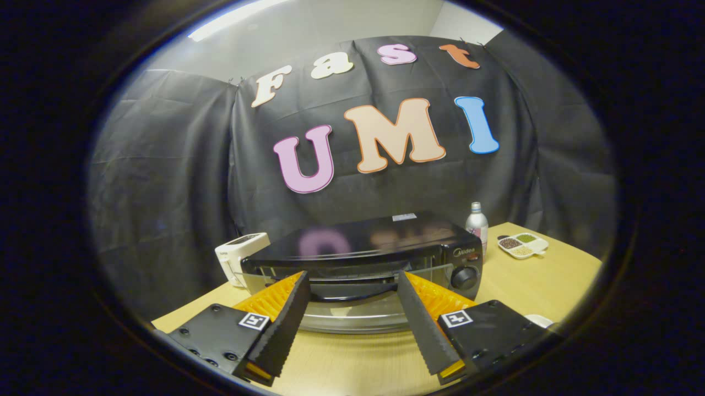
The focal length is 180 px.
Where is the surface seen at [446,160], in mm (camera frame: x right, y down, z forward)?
(360, -208, 643)

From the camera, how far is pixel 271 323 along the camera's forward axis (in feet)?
0.21

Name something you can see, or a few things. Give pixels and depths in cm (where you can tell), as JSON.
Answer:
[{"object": "wooden table", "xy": [551, 275]}, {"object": "can", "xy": [477, 224], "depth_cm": 38.4}, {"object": "white timer", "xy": [238, 257]}, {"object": "door handle", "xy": [352, 290], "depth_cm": 14.5}, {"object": "divided dish", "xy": [522, 245]}, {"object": "toaster oven", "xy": [358, 258], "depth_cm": 19.8}]

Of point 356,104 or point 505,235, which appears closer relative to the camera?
point 505,235

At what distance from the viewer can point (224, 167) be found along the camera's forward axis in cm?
80.5

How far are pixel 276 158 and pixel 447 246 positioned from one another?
842 millimetres

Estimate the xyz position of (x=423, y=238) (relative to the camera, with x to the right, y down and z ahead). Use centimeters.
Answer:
(8.5, 4.9, 21.7)

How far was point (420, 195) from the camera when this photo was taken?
2.254ft

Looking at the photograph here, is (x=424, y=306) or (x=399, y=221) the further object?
(x=399, y=221)

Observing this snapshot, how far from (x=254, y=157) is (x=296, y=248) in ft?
2.62

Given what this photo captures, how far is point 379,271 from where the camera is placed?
20.1cm

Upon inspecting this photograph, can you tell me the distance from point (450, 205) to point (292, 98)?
957mm

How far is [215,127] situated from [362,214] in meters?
1.03

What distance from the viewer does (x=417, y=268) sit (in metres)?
0.20

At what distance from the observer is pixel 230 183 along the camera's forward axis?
82.8 centimetres

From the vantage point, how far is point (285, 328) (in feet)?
0.23

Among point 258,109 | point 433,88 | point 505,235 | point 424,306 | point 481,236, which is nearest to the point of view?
point 424,306

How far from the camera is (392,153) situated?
67.6cm
